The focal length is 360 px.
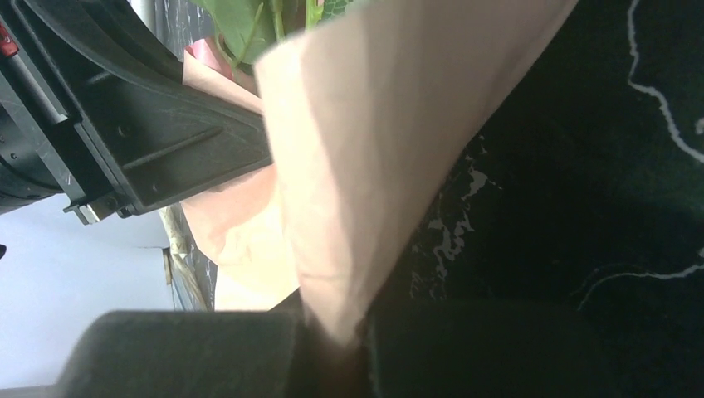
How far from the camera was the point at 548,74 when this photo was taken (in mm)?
85

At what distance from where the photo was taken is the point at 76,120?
0.153 m

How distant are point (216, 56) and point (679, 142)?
16.3 cm

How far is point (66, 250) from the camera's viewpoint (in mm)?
669

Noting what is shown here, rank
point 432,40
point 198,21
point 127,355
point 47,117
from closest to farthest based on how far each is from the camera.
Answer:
point 127,355
point 432,40
point 47,117
point 198,21

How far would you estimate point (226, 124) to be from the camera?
0.166m

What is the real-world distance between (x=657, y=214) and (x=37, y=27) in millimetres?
214

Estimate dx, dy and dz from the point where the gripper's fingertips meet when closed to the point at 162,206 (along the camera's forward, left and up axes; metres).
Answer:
(0.023, 0.090, 0.017)

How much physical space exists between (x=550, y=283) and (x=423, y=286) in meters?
0.048

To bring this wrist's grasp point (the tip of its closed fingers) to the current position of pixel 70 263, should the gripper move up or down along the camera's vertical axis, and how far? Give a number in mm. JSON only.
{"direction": "down", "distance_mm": 97}

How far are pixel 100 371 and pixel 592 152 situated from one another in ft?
0.306

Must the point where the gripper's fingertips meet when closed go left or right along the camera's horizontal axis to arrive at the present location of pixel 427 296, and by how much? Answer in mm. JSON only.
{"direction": "right", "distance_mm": 29}

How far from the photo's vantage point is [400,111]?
6.8 cm

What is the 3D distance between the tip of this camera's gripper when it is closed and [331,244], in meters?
0.081

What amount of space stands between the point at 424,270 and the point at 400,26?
3.55 inches

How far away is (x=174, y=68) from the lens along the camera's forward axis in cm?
17.0

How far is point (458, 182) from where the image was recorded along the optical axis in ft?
0.371

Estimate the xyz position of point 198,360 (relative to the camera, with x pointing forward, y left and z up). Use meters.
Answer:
(0.031, 0.013, -0.014)

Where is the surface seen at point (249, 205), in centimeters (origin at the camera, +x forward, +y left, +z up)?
(18.8, 5.4, -0.1)

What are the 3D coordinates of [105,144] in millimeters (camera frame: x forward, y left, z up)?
(157, 109, 26)

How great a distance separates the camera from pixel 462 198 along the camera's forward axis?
11.2cm

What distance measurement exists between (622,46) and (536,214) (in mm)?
41

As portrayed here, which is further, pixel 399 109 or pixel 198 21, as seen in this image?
pixel 198 21

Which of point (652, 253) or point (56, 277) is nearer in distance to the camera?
point (652, 253)

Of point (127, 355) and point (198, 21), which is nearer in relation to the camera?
point (127, 355)

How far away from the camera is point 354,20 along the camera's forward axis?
0.060 metres

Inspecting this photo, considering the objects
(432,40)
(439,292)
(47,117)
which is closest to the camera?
(432,40)
